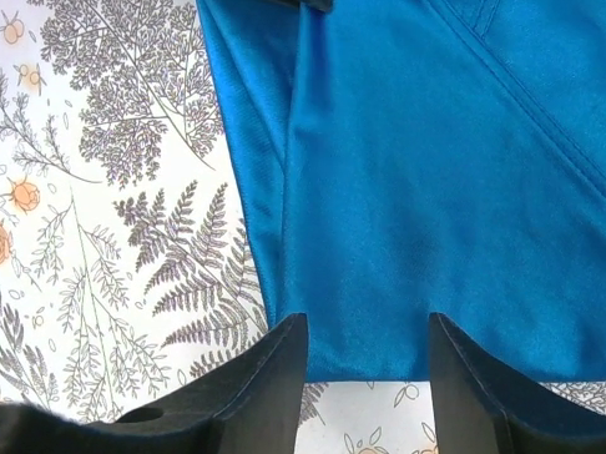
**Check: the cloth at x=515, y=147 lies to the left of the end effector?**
no

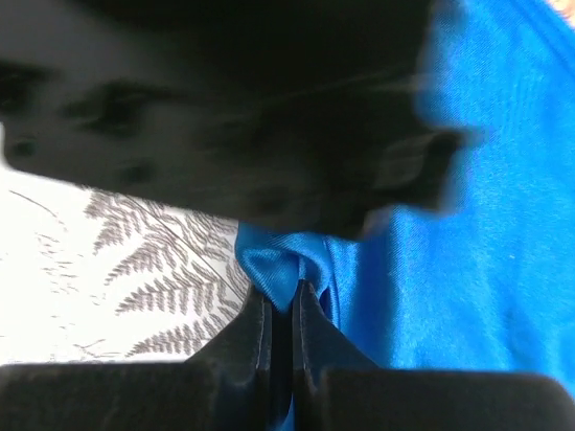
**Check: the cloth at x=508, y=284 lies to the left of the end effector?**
no

